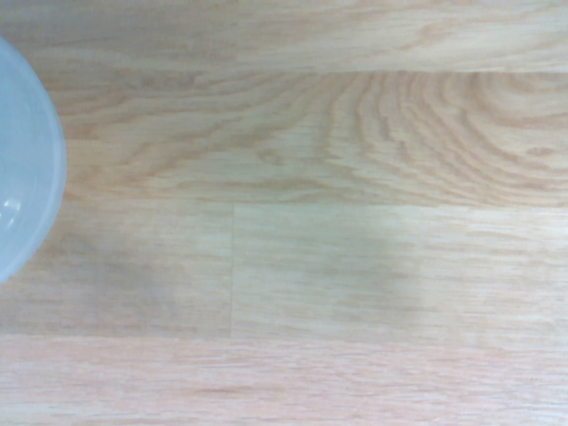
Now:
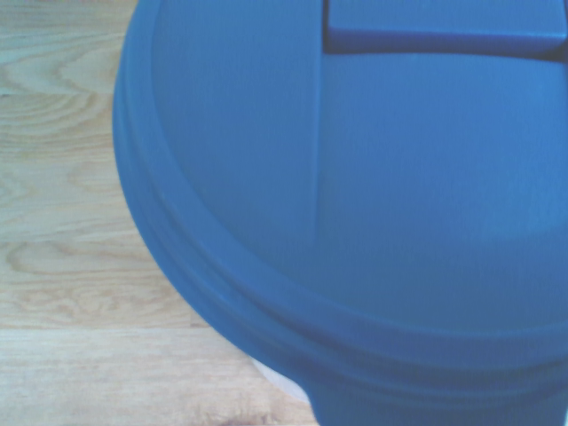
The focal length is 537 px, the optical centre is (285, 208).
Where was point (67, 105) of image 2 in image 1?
out of view
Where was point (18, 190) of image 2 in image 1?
out of view
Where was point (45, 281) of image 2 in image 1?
out of view
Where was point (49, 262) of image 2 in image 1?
out of view
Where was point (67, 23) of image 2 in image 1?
out of view
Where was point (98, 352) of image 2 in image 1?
out of view
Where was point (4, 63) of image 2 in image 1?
out of view
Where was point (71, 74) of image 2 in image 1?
out of view
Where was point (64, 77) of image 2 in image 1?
out of view
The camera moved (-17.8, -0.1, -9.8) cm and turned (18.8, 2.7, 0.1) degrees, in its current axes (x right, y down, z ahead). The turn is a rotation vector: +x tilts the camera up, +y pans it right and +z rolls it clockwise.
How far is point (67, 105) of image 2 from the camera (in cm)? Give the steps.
In image 1: out of view, so can't triangulate
Estimated depth ≈ 34.2 cm
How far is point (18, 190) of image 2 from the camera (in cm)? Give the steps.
In image 1: out of view, so can't triangulate
Estimated depth ≈ 31.9 cm
